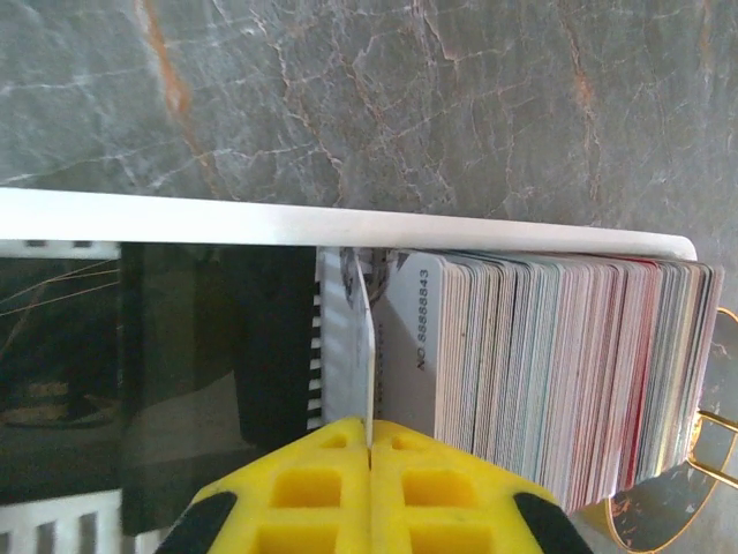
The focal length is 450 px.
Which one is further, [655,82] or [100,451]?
[655,82]

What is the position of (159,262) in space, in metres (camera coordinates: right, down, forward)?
(-0.057, -0.003, 0.120)

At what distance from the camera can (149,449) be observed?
127 mm

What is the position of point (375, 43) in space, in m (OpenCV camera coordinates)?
(0.001, -0.074, 0.145)

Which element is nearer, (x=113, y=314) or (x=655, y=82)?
(x=113, y=314)

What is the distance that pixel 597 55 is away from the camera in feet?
0.649

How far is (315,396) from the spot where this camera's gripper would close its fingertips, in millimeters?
59

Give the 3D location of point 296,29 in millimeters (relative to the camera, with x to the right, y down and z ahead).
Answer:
(-23, -72, 132)

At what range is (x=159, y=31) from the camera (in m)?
0.115

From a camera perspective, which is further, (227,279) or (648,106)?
(648,106)

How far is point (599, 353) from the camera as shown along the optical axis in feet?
0.451

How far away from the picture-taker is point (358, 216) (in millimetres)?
108

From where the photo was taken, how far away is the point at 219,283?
128 mm

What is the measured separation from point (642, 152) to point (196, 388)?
23.2 centimetres

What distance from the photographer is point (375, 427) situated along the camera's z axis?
8.6 centimetres

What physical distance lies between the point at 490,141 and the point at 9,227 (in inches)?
6.04

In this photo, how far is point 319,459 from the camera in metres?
0.073

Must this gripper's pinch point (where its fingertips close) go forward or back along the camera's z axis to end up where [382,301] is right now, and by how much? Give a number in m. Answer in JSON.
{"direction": "forward", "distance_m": 0.026}

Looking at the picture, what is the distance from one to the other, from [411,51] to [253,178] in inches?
2.74

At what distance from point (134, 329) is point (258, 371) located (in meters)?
0.037

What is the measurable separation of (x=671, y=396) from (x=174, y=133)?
0.614 feet

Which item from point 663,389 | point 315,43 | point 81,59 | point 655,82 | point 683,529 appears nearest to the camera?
point 81,59

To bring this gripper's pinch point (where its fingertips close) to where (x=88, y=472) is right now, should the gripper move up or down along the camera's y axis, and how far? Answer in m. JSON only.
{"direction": "down", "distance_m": 0.019}

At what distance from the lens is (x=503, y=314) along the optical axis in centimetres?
11.4

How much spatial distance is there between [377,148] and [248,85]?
0.046m

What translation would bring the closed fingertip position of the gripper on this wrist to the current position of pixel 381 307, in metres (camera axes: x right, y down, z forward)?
(0.002, -0.026, 0.027)

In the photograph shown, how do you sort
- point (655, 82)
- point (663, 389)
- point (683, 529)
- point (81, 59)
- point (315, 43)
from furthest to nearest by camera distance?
point (683, 529) → point (655, 82) → point (663, 389) → point (315, 43) → point (81, 59)
